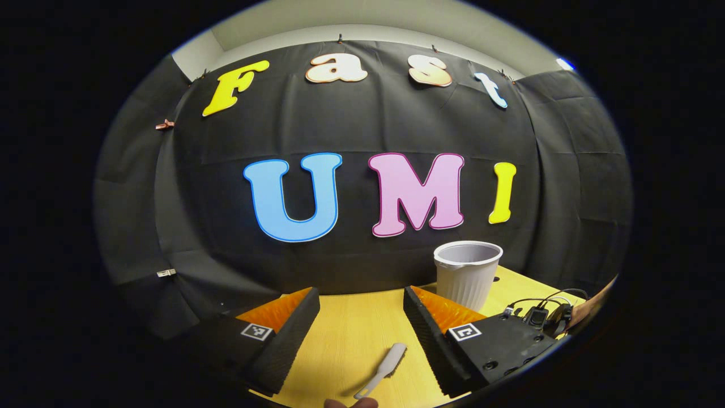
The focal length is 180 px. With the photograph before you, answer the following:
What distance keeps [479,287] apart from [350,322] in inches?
16.33

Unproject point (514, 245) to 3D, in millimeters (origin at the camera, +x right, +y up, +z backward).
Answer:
(712, -202, -604)

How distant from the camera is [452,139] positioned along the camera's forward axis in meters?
0.518

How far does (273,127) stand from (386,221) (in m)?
0.484

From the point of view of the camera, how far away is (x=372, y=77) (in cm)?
47.2

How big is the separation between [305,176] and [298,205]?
0.323ft

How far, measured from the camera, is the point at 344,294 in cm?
64.2

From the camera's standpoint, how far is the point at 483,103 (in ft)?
1.675

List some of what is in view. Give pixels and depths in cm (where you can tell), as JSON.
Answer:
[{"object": "broom", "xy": [382, 369]}, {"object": "desktop", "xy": [351, 335], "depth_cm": 41.2}, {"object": "bin", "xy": [467, 272], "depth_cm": 39.3}]

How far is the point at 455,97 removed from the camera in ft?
1.650

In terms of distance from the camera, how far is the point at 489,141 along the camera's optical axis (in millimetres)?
527

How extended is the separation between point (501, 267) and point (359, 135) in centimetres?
90.4

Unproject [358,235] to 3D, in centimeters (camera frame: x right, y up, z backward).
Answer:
(-1.0, -9.8, -55.3)

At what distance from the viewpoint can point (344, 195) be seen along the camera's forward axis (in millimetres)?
522

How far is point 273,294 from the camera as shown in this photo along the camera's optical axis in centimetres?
57.6
